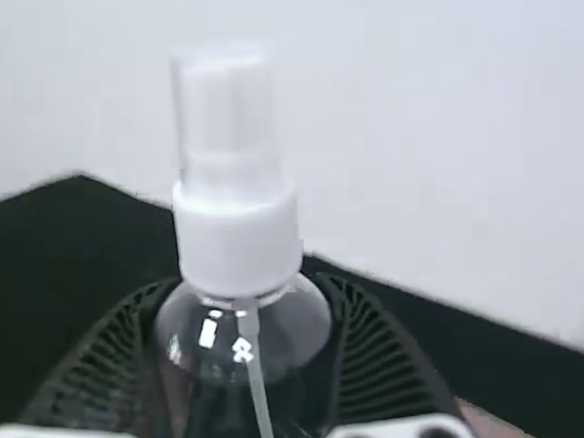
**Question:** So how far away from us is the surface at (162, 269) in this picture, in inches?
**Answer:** Approx. 13.9 in.

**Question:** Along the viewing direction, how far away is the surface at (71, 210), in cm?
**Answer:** Approx. 42.7 cm.

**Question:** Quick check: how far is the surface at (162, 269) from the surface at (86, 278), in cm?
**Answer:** Approx. 5.0 cm.

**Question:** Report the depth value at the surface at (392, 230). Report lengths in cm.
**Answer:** Approx. 37.8 cm.

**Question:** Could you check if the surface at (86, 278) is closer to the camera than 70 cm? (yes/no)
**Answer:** Yes.

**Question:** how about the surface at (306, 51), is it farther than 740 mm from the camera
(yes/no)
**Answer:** No.

